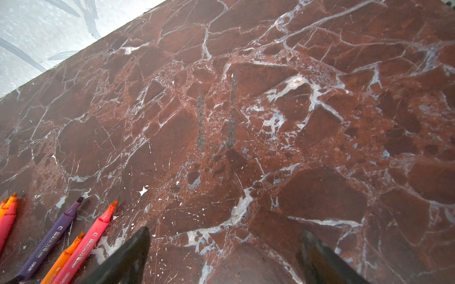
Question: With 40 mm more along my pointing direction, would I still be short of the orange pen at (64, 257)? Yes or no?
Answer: Yes

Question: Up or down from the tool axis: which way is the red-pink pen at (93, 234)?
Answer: down

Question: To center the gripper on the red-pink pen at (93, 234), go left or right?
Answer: left

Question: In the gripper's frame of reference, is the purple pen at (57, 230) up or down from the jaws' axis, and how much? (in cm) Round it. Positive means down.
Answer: 11

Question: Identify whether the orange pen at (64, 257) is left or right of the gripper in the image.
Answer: left

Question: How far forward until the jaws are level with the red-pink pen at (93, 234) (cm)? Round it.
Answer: 7

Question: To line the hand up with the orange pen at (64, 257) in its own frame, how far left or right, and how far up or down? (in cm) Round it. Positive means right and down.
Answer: [-20, 13]

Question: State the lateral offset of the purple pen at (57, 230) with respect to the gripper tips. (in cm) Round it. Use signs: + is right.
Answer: -23

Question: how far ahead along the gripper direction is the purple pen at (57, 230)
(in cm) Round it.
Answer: 9

